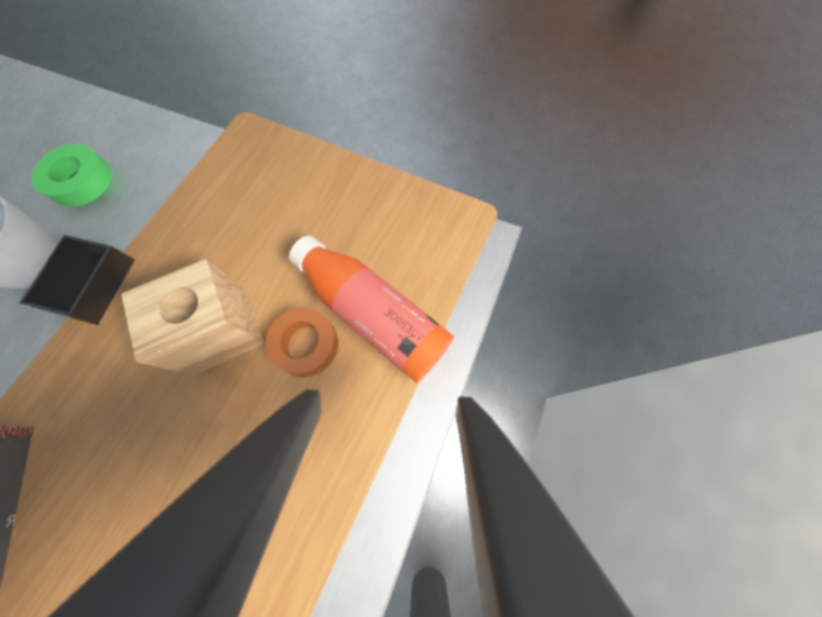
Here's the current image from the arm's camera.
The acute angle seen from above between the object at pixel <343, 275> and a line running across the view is 40 deg.
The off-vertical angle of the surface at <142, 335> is 90 deg.
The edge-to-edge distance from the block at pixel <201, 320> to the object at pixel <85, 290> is 0.069 meters.
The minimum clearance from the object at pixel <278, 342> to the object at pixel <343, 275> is 0.007 meters.
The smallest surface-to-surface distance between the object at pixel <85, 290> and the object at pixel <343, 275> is 0.163 meters.
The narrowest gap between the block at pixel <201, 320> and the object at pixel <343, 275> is 0.051 meters.
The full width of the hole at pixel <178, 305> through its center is 0.028 meters.
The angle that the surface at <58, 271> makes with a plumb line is 0 deg.
